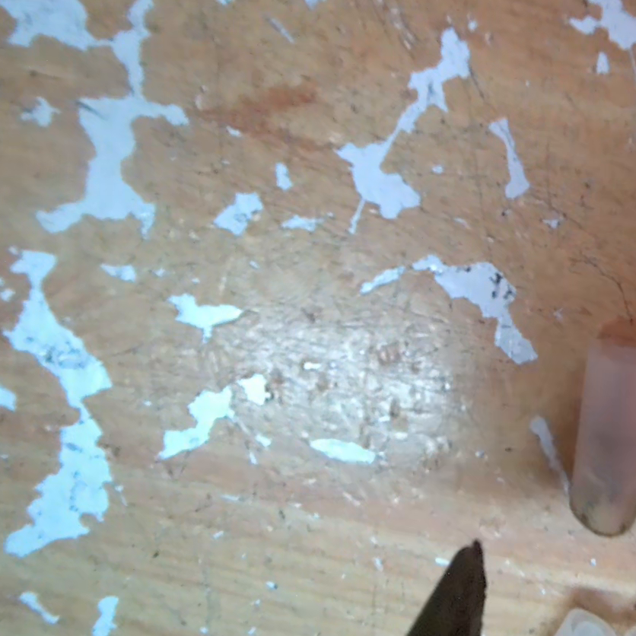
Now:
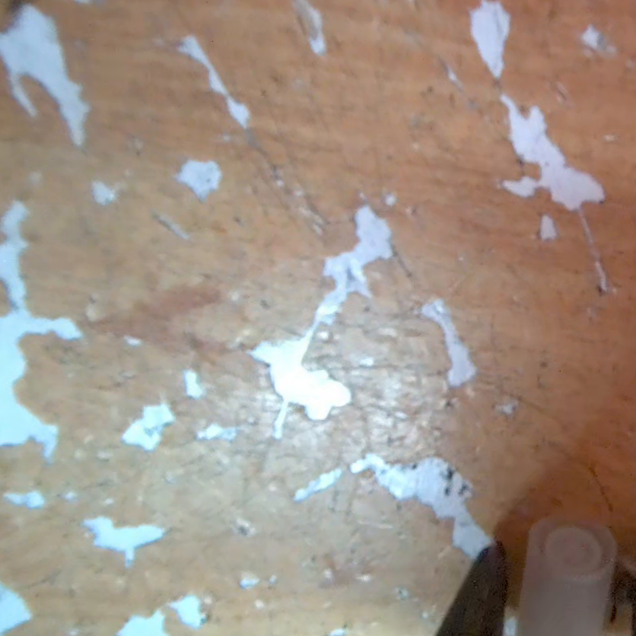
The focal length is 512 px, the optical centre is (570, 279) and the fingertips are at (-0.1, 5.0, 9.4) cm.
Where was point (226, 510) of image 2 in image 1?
[299, 296]
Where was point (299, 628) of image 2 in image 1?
[351, 412]
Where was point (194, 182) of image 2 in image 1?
out of view
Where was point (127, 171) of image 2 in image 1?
out of view
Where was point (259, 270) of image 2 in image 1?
[353, 77]
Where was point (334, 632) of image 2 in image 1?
[381, 419]
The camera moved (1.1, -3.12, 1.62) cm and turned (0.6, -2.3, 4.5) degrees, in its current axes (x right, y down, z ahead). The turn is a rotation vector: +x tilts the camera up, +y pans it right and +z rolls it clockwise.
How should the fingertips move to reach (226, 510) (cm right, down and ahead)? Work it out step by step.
In image 1: (299, 296)
Lens distortion: small
Corrected for the turn = (299, 296) rotated by (-0.6, 2.3, -4.5) degrees = (327, 321)
Parallax in y = 321 - 510 = -189 px
Pixels from centre = 321 - 279 = 42 px
Depth = (focal length * move down - pixels from centre * move ahead) / parallax = (512 * (-3.12) - 42 * 1.62) / (-189) = (-1597.44 - 68.04) / (-189) = -1665.48 / (-189) = 8.8 cm
Right of the camera: about -5.9 cm
Down from the camera: about 3.7 cm
From the fingertips = (right, down, depth) - fingertips = (-5.9, 3.7, 8.8) - (-0.1, 5.0, 9.4) = (-5.8, -1.3, -0.6) cm
Between the fingers? no
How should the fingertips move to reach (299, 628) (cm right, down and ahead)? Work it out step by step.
In image 1: (351, 412)
Lens distortion: small
Corrected for the turn = (351, 412) rotated by (-0.6, 2.3, -4.5) degrees = (385, 431)
Parallax in y = 431 - 628 = -197 px
Pixels from centre = 431 - 279 = 152 px
Depth = (focal length * move down - pixels from centre * move ahead) / parallax = (512 * (-3.12) - 152 * 1.62) / (-197) = (-1597.44 - 246.24) / (-197) = -1843.68 / (-197) = 9.4 cm
Right of the camera: about -5.0 cm
Down from the camera: about 6.0 cm
From the fingertips = (right, down, depth) - fingertips = (-5.0, 6.0, 9.4) - (-0.1, 5.0, 9.4) = (-4.9, 1.0, 0.0) cm
Between the fingers? maybe
